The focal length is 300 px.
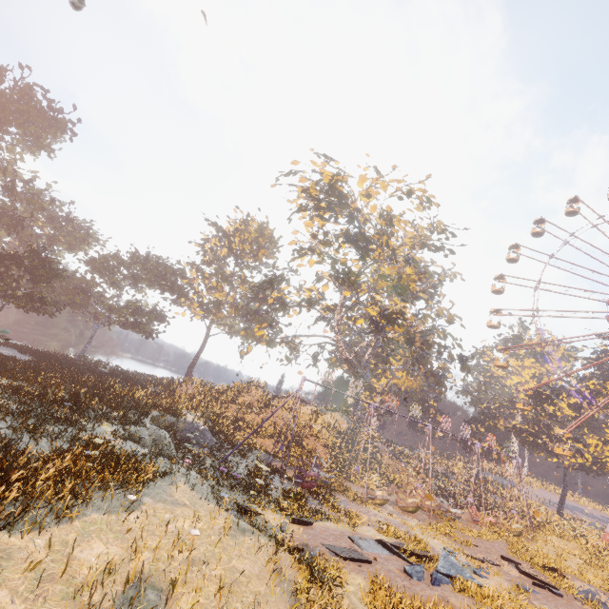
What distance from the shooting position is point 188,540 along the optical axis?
6.77 meters

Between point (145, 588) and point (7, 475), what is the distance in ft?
12.5

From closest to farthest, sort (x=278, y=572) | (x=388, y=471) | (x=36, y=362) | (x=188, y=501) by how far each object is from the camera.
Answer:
(x=278, y=572) → (x=188, y=501) → (x=36, y=362) → (x=388, y=471)

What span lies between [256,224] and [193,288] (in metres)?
15.5

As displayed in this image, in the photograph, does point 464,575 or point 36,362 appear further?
point 36,362

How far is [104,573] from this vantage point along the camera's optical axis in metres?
4.72

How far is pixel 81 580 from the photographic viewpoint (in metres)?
4.84

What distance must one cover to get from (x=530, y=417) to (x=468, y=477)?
130ft

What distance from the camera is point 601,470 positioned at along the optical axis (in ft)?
143

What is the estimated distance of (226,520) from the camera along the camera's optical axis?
7.82 meters

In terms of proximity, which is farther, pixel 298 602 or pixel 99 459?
pixel 99 459

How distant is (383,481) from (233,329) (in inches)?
1657

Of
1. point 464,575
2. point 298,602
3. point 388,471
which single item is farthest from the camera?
point 388,471

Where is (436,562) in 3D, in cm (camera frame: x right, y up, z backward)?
(562, -1101, -1298)

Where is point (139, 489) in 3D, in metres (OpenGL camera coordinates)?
(-4.28, -4.80, -7.89)

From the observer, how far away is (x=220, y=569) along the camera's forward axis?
6.26m

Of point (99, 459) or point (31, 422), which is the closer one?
point (99, 459)

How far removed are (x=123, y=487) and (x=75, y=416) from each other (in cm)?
660

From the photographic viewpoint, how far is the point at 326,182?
2397 cm

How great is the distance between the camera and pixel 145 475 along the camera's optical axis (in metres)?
8.37

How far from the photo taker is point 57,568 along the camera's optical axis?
192 inches

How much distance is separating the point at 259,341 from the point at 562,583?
90.6ft

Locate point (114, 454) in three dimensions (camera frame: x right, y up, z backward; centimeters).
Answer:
(-602, -475, -965)
